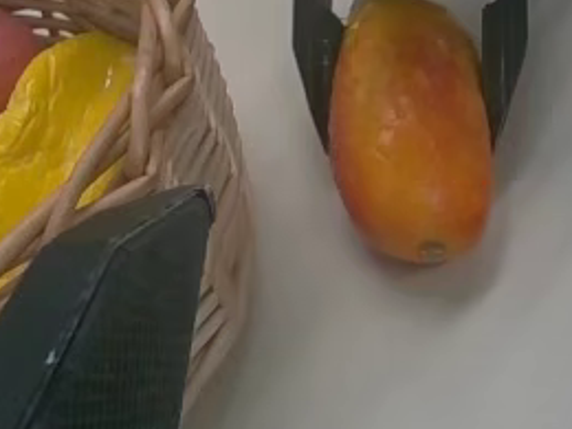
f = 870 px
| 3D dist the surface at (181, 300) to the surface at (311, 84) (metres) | 0.224 |
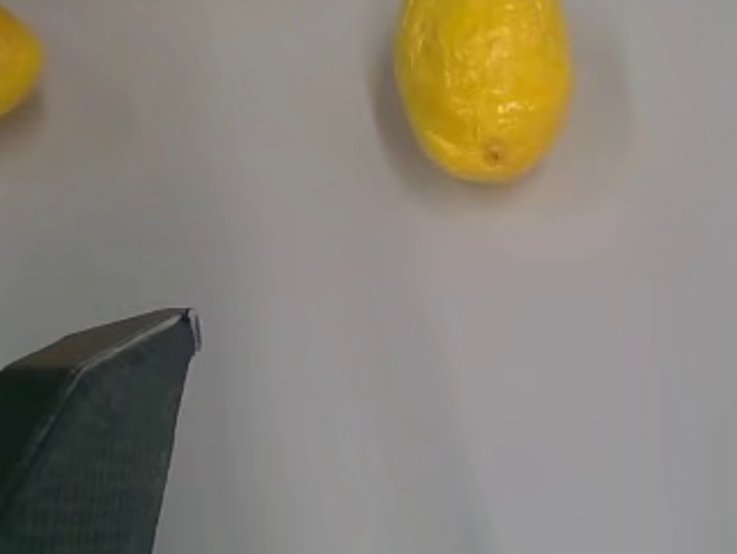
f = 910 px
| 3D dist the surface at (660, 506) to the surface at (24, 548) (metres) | 0.197 |
